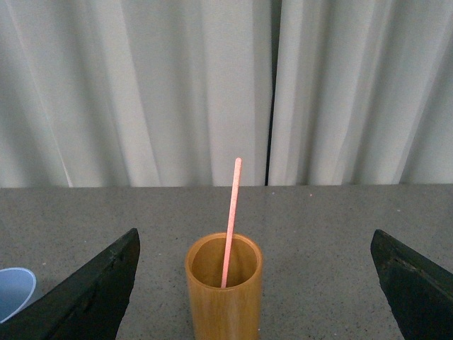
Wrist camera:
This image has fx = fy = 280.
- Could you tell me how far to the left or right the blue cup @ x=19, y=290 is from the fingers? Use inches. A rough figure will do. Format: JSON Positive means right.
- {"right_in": -10}
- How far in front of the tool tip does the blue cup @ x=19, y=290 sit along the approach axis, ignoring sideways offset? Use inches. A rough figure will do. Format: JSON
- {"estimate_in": 6}
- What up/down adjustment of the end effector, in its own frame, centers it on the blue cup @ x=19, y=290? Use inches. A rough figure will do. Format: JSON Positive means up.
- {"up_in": -9}
